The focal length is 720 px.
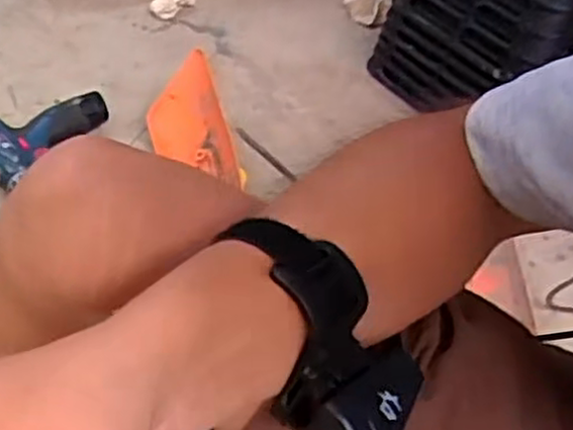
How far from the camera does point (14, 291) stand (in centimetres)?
37.9

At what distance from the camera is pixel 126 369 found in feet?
0.691

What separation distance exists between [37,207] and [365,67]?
94.4 centimetres

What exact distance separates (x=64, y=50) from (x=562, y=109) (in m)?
0.903

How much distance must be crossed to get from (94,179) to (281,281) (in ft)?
0.374

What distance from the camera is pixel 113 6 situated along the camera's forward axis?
1.180 m

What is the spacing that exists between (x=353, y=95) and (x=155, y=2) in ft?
1.179

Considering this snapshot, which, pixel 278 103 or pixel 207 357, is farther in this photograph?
pixel 278 103

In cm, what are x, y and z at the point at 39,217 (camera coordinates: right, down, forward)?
(-11.9, 0.0, 33.1)

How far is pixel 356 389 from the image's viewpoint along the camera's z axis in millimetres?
282

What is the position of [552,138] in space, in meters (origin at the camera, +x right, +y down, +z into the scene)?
(0.098, -0.028, 0.321)

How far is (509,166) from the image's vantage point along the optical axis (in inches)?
13.40

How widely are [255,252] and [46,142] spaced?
695mm

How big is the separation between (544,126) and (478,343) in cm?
11.7

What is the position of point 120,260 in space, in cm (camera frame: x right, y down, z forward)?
(-7.6, 2.1, 32.1)

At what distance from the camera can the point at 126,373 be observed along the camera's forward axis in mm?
210

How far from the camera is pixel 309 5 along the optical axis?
131.5cm

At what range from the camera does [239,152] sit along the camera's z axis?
3.266 ft

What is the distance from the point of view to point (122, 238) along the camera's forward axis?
0.321 meters
